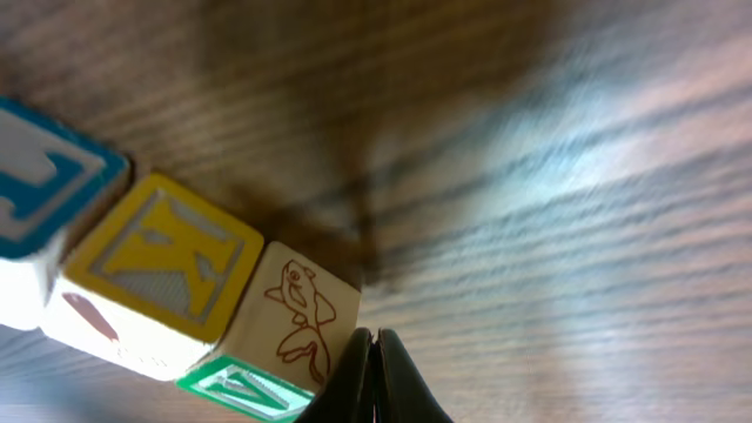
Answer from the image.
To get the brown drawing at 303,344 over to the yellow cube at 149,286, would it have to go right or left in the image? left
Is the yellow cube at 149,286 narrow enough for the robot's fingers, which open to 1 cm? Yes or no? no
